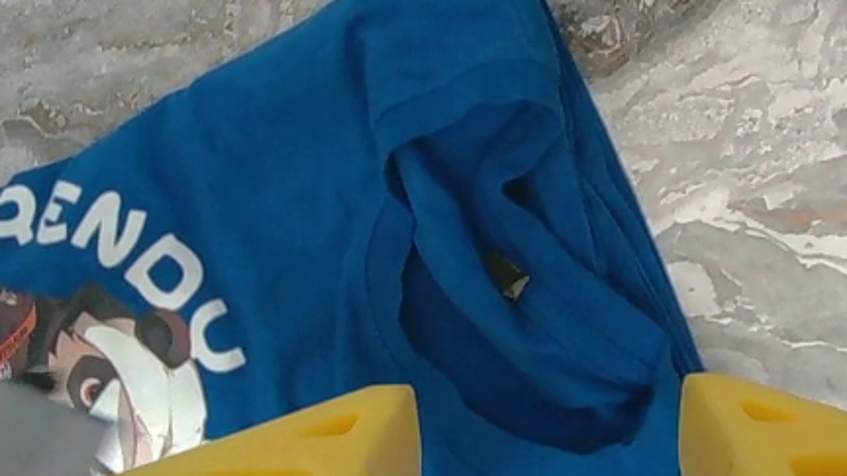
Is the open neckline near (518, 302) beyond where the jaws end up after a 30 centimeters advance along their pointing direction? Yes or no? No
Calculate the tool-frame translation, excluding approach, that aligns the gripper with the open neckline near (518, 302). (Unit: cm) Move 0.8 centimeters to the left and 9.8 centimeters down.
